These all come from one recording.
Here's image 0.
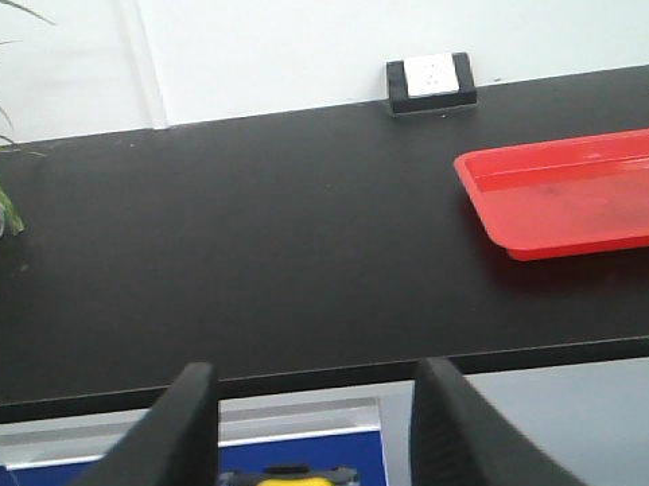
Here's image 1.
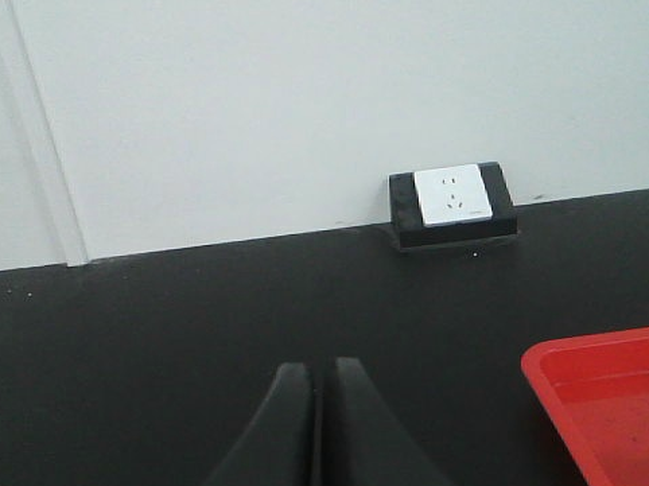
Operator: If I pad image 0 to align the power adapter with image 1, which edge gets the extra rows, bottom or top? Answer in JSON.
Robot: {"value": "top"}
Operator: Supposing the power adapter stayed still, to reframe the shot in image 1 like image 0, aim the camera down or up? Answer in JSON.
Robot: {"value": "down"}
